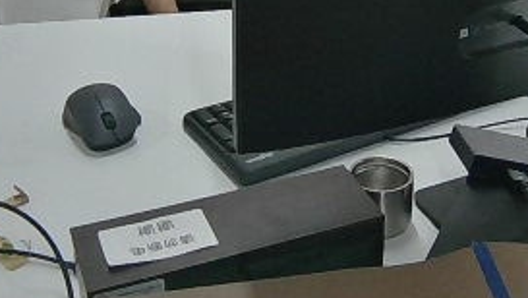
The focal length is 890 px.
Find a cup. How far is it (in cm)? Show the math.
Pixel: (383, 177)
Edges: (373, 156), (409, 223)
Span in the image = sqrt((409 - 373)**2 + (223 - 156)**2) = 76 px
Physical span ~ 6.6 cm
Distance from the camera = focal length * physical span / span in the image = 890 * 6.6 / 76 = 77.3 cm
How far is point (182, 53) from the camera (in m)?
1.101
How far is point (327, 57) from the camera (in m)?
0.626
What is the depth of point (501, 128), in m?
0.938
